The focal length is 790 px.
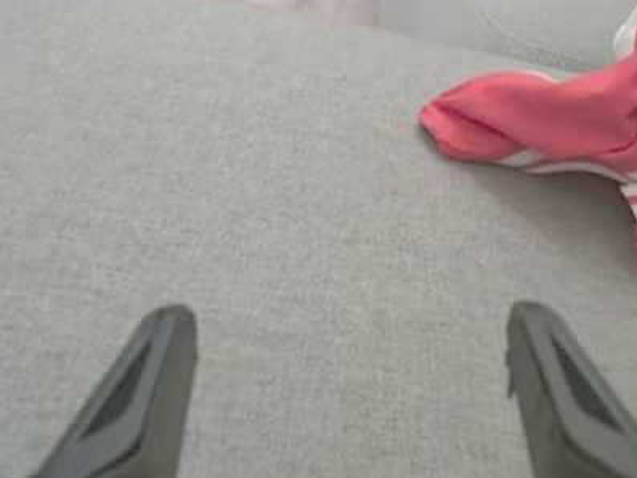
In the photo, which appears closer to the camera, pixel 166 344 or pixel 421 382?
pixel 166 344

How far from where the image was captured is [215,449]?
0.191 m

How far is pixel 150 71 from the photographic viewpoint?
341mm

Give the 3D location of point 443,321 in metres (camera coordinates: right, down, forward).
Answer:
(0.039, 0.026, 0.240)

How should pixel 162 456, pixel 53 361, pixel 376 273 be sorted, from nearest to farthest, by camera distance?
1. pixel 162 456
2. pixel 53 361
3. pixel 376 273

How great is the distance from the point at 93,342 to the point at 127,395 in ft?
0.424

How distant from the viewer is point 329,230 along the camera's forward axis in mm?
266

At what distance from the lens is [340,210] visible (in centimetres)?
27.6

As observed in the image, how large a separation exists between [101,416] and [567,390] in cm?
5.2

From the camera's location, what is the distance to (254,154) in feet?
0.972

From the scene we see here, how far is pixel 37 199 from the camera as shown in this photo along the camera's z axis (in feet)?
0.828

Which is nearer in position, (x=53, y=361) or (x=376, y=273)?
(x=53, y=361)

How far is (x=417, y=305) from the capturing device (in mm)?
242

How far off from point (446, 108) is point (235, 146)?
9.0 cm

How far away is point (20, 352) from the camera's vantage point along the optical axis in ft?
0.667

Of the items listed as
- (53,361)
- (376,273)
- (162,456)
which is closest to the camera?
(162,456)

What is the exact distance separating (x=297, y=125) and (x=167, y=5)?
0.491ft

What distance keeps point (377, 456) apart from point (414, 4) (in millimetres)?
805

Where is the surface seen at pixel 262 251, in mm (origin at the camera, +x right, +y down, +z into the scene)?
(-18, 4, 251)

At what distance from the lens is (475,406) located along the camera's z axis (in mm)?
215

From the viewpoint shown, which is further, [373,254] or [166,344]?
[373,254]

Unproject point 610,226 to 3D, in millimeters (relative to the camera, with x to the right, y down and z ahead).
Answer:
(113, -5, 298)

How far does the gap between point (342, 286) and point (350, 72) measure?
0.165 m
